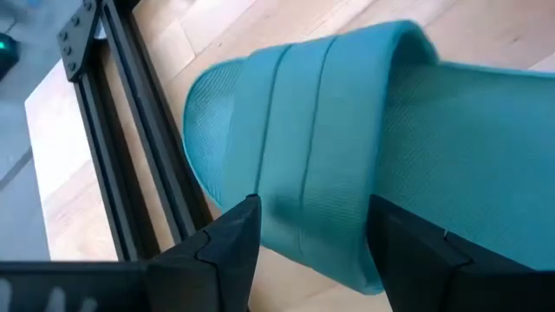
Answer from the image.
how far is the green slide off the gripper centerline, left or right? Round it.
-> Right 1 cm
